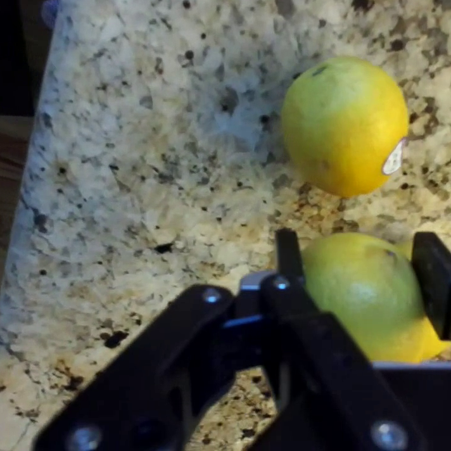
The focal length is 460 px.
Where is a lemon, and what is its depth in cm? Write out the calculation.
Position in the image: (343, 116)
Edge pixels: (329, 192), (358, 58)
Apparent span = sqrt((358 - 329)**2 + (192 - 58)**2) = 137 px
Real span ~ 6.0 cm
Distance from the camera = focal length * real span / apparent span = 460 * 6.0 / 137 = 20.1 cm
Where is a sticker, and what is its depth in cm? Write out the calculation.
Position in the image: (396, 157)
Edge pixels: (387, 175), (405, 137)
Apparent span = sqrt((405 - 387)**2 + (175 - 137)**2) = 42 px
Real span ~ 1.9 cm
Distance from the camera = focal length * real span / apparent span = 460 * 1.9 / 42 = 20.8 cm
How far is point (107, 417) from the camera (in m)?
0.080
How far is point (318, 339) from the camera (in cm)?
9.4
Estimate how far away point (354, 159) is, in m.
0.198
